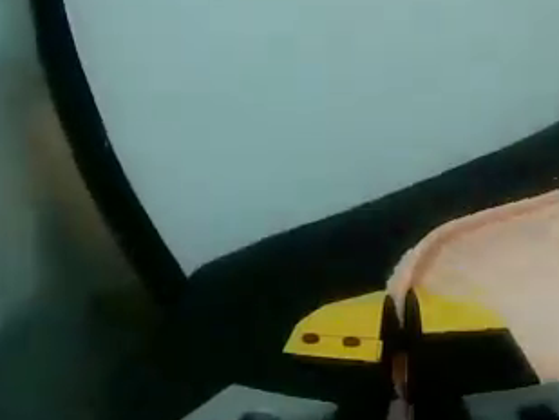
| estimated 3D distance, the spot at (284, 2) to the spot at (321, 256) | 34.4 centimeters |
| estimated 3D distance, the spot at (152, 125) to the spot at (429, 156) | 43.5 centimeters |
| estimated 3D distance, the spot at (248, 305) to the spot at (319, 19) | 38.7 centimeters |
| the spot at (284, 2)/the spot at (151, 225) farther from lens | The spot at (151, 225) |
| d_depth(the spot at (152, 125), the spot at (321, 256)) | 8.9 centimeters |
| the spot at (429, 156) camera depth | 52.6 centimeters |
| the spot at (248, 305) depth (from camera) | 47.9 centimeters |
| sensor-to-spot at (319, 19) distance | 47.1 centimeters |
